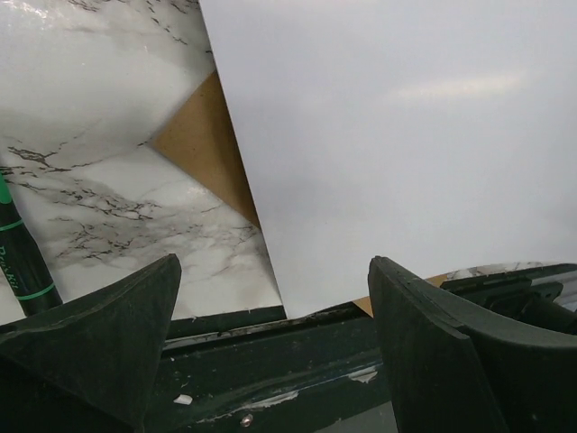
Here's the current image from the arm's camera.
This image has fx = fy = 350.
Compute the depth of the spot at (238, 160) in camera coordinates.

21.2 centimeters

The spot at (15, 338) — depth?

6.4 centimeters

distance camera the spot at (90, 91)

16.6 centimeters

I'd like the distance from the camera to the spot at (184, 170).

19.8 centimeters

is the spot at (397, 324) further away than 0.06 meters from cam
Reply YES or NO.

YES

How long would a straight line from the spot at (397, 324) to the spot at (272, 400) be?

22.9 centimeters

